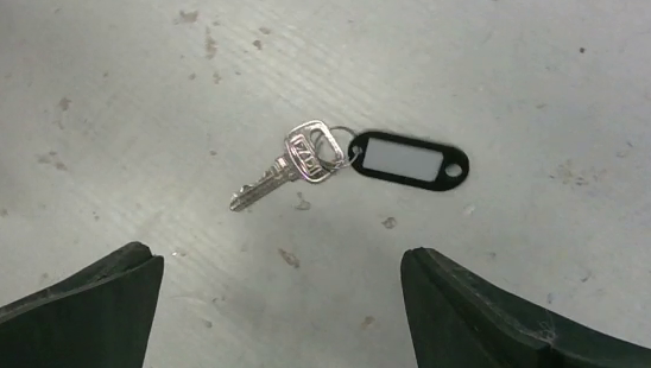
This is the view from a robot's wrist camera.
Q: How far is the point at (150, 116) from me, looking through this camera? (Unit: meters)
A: I'd estimate 0.222m.
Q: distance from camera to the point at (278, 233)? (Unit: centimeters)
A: 22.0cm.
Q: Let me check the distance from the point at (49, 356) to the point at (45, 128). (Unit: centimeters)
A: About 17.4cm.
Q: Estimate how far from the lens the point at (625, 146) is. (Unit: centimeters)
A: It's roughly 21.6cm from the lens.
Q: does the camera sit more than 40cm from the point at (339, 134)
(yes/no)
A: no
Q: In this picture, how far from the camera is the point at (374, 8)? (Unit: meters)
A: Maybe 0.219m.
